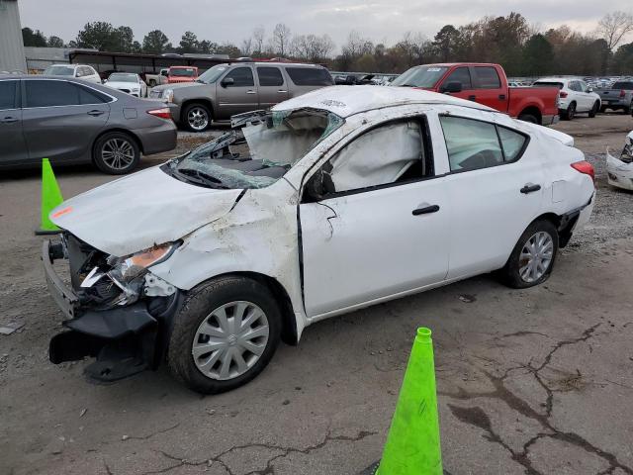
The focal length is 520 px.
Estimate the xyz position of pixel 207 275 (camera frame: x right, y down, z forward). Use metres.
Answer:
(-0.59, 0.21, 2.82)

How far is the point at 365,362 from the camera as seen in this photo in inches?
135

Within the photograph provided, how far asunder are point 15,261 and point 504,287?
15.0 ft

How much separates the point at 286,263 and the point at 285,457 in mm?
1056

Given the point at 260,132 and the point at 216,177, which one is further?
the point at 260,132

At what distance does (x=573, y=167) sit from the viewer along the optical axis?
4.56 metres

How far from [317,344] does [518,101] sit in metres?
11.5

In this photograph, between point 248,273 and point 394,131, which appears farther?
point 394,131

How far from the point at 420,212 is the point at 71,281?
2.29m

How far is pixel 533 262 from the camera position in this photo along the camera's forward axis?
14.8 feet

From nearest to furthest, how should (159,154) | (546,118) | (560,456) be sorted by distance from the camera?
(560,456) < (159,154) < (546,118)

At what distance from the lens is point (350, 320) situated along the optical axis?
3.99 meters

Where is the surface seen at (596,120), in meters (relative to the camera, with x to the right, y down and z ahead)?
(11.69, -4.89, 21.69)

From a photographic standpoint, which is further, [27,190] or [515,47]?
[515,47]

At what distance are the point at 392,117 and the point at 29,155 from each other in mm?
6708

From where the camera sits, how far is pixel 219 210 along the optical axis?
9.75 feet

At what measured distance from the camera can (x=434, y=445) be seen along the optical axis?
2098 mm

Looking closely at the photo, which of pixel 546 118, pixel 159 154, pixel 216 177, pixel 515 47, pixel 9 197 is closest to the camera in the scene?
pixel 216 177

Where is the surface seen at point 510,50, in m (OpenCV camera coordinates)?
(23.62, -22.66, 63.22)

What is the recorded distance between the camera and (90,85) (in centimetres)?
852

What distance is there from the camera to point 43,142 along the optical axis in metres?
8.08

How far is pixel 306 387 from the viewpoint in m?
3.15

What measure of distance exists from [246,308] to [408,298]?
183cm
